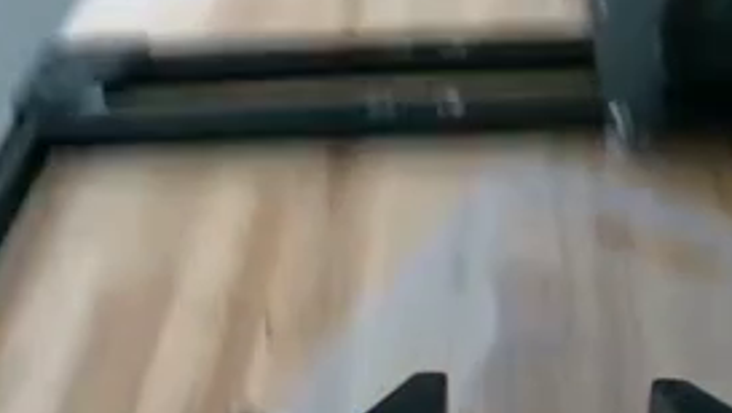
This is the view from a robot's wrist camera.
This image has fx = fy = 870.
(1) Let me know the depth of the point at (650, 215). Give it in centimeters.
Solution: 40.3 centimeters.
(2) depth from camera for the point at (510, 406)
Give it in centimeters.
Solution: 34.0 centimeters.
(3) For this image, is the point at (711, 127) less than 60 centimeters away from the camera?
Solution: Yes.
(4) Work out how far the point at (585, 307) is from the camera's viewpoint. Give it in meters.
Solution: 0.369 meters.
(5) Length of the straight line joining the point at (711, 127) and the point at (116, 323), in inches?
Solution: 12.2 inches.
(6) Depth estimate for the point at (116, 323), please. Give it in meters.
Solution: 0.410 meters.
